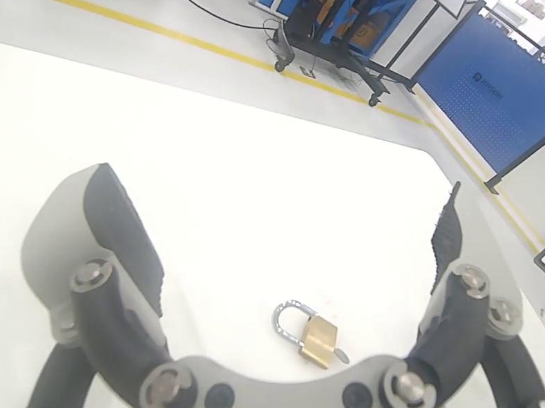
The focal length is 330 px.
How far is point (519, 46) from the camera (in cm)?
295.1
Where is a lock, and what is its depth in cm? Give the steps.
Location: (318, 348)
Edge pixels: (299, 353), (324, 318)
Size in the image = √((324 - 299)² + (353 - 318)²) = 43 px
True size ≈ 4.6 cm
Distance = focal length · true size / size in the image = 330 · 4.6 / 43 = 35.3 cm
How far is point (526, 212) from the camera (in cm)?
286.2
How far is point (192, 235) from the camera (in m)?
0.339
